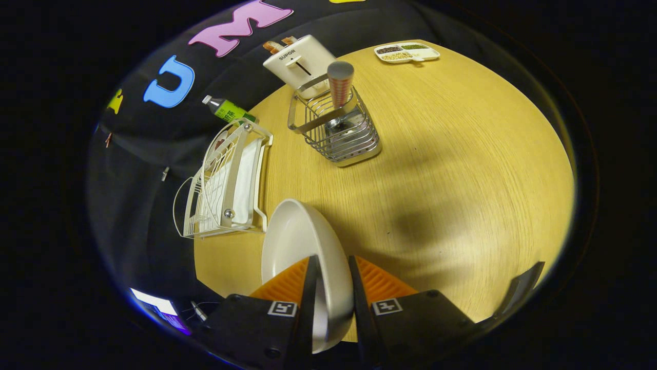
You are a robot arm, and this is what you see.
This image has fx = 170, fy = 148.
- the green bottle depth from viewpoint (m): 0.363
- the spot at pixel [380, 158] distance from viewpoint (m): 0.203
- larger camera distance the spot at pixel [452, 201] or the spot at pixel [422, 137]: spot at pixel [422, 137]
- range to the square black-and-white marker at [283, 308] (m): 0.061
